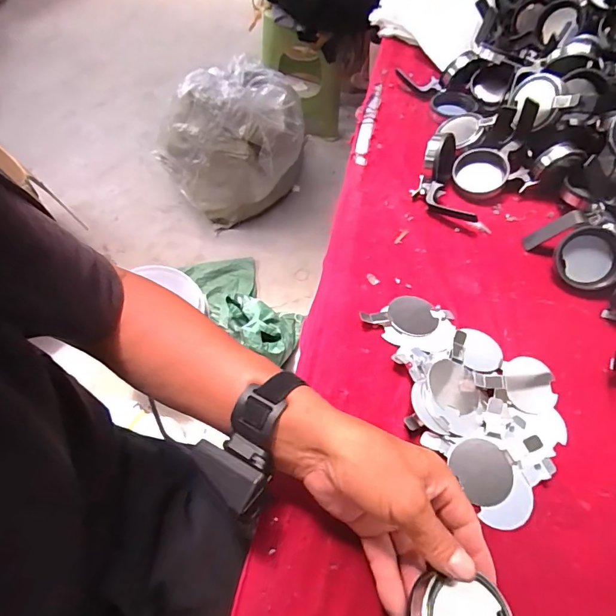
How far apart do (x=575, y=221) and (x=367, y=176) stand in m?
0.28

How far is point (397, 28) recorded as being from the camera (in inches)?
36.37

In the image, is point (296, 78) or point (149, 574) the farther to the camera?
point (296, 78)

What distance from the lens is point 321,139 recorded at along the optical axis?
6.619 ft

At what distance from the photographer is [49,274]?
31.7 cm

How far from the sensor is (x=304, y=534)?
0.36 meters

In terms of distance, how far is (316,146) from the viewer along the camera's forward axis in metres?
2.03

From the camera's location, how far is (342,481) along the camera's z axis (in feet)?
0.97

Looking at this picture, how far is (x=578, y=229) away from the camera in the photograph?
52.7 centimetres

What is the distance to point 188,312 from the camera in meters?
0.40

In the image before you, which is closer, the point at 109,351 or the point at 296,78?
the point at 109,351

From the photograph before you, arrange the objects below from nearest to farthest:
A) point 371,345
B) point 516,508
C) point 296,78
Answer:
point 516,508
point 371,345
point 296,78

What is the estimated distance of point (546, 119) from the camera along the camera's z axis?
58.2 cm

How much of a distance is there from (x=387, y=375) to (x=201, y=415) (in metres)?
0.19

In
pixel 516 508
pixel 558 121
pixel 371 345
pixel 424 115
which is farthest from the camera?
pixel 424 115

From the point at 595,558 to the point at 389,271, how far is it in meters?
0.33

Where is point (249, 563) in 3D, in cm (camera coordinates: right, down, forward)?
(-4.6, 20.2, 34.5)

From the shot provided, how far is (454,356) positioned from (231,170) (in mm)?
1241

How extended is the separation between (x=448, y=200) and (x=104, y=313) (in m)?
0.47

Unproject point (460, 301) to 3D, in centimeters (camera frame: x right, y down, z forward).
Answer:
(17.7, -0.8, 50.4)

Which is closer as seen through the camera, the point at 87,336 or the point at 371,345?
the point at 87,336

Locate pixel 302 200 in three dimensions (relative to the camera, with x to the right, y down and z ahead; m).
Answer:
(-0.020, -0.421, 1.710)

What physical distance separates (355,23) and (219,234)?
929 mm
